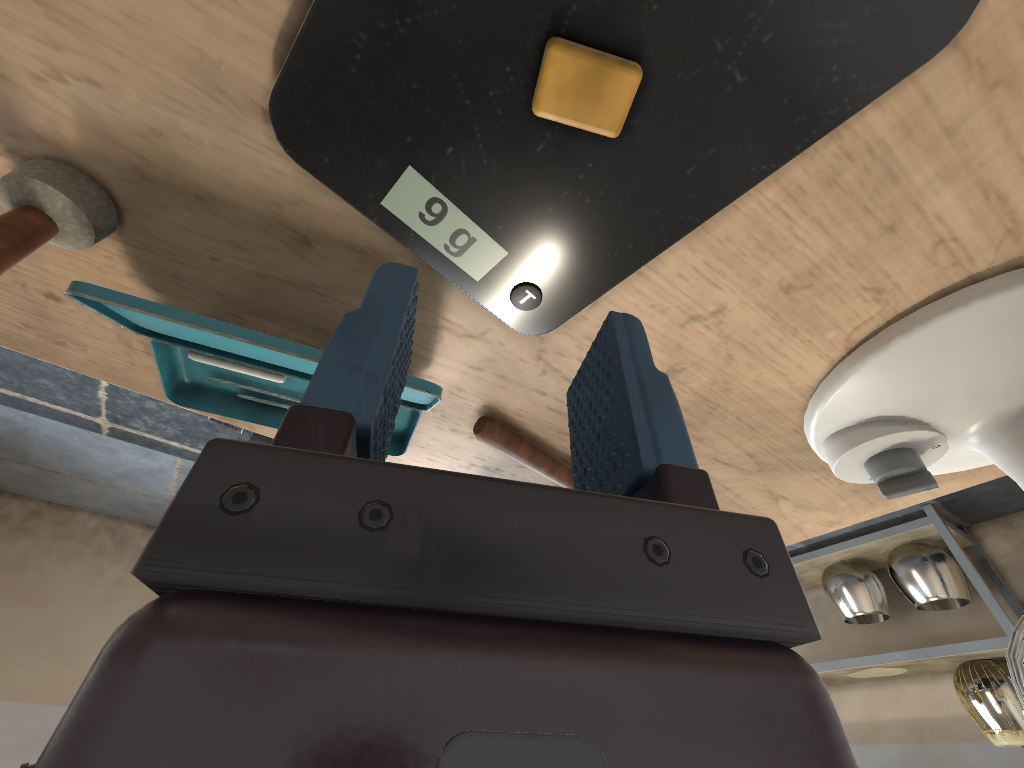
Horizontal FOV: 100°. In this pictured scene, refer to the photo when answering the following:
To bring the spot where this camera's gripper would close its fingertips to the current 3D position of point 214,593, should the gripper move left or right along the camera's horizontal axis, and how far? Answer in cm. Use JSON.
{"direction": "left", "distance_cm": 3.3}

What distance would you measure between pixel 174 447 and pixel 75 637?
127.0 cm

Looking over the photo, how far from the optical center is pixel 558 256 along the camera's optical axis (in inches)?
8.57

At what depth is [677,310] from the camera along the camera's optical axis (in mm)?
262

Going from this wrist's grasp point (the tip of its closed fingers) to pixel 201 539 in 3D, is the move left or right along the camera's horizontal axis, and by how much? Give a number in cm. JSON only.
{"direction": "left", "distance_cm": 3.6}

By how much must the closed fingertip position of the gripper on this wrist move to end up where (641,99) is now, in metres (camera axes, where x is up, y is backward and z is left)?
(0.097, -0.036, -0.053)

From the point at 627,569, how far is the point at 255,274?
0.269 meters

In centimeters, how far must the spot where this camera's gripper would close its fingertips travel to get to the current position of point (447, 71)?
11.1

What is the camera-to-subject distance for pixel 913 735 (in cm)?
219.8

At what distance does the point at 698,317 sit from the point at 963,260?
136mm

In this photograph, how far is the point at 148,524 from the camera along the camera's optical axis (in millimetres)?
2668

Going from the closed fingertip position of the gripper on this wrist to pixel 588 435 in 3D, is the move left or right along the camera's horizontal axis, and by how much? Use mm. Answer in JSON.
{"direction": "right", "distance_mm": 24}

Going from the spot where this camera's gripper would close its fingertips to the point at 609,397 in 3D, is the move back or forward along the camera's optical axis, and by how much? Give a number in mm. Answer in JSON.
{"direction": "back", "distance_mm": 22}

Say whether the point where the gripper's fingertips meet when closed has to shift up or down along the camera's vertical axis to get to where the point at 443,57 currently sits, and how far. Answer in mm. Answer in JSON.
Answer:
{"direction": "up", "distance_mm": 107}

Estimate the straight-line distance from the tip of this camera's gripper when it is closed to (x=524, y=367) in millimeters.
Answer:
172

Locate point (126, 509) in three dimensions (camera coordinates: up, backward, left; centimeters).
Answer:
(-73.8, -252.0, 226.8)

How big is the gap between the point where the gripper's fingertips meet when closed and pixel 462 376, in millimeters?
184

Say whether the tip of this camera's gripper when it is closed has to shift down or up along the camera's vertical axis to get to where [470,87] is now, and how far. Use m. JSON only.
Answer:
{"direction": "up", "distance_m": 0.101}

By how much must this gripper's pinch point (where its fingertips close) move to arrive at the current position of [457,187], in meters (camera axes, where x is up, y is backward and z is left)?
(0.075, -0.063, 0.022)

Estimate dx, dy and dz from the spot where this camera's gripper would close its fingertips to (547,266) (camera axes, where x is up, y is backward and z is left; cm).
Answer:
(4.7, -9.1, -2.1)
